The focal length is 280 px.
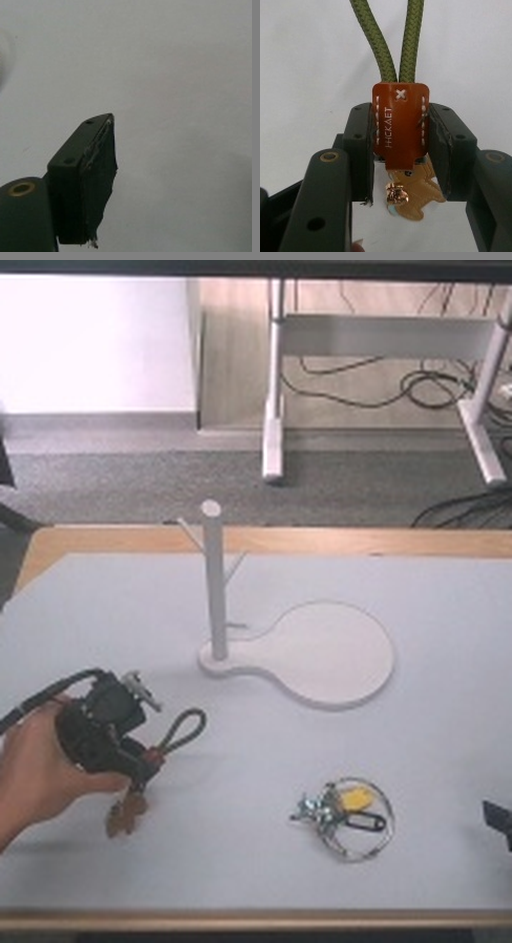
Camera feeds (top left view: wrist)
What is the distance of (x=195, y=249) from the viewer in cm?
11.0

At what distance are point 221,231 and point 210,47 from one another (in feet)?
0.32

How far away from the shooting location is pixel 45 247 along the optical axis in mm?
53

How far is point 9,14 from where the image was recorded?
20.6cm

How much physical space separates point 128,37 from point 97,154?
4.25 inches

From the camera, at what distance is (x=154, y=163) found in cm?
13.0

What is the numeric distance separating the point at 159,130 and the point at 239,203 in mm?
50

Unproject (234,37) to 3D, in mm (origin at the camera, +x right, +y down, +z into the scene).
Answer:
(62, -51, 149)

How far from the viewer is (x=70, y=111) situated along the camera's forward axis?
6.11 inches

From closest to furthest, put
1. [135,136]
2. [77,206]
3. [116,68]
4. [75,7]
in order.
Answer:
[77,206]
[135,136]
[116,68]
[75,7]

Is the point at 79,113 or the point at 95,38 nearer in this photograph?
the point at 79,113

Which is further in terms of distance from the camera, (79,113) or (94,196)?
(79,113)

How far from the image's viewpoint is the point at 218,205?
0.376ft

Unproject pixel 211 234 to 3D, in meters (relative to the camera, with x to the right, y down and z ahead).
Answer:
(0.035, 0.045, 0.110)

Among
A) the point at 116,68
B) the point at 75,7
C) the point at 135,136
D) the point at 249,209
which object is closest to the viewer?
the point at 249,209

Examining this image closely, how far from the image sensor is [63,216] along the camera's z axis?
7.3cm

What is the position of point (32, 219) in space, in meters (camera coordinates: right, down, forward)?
(-0.019, 0.019, 0.061)

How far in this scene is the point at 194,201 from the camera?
0.12 metres

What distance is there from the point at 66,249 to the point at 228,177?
0.07 meters

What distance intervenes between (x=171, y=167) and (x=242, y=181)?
0.03m

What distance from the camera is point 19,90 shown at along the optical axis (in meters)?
0.17

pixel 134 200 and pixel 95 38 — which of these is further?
pixel 95 38
